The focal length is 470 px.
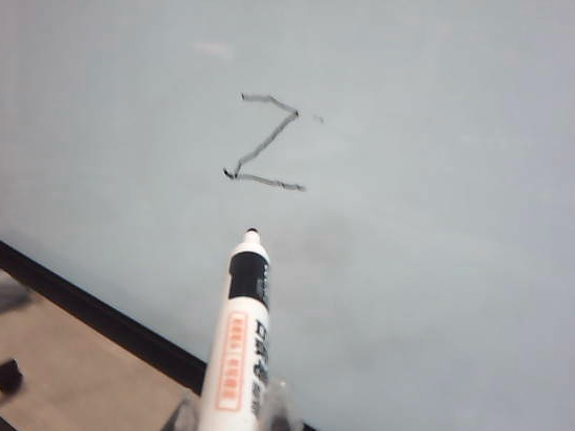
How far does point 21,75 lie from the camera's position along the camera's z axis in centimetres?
54.1

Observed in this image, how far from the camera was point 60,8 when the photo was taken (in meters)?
0.49

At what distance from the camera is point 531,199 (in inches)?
11.72

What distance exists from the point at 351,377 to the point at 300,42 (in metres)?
0.27

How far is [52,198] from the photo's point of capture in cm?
56.3

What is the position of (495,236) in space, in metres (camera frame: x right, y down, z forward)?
(0.135, 0.014, 0.313)

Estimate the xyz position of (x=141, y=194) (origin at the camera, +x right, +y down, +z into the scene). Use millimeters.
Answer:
(-149, -21, 480)

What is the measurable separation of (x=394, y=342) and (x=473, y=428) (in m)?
0.08

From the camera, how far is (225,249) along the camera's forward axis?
0.44m

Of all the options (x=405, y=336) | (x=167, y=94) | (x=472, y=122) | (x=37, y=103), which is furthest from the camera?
(x=37, y=103)

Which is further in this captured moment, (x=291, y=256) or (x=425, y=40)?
(x=291, y=256)

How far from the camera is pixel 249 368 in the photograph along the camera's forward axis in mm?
105

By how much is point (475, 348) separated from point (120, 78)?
39.1cm

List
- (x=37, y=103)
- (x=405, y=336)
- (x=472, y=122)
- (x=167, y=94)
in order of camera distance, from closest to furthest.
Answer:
(x=472, y=122) → (x=405, y=336) → (x=167, y=94) → (x=37, y=103)

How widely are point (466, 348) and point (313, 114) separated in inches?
7.98

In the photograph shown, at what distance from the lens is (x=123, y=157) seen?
483 mm

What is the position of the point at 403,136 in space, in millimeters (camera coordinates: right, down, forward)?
(80, -55, 331)

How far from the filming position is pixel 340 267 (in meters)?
0.38

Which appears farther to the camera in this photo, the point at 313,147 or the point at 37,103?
the point at 37,103

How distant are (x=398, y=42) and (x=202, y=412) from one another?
0.29 meters

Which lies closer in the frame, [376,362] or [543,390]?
[543,390]

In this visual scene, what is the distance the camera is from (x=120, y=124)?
18.69 inches

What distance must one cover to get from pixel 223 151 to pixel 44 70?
0.842ft
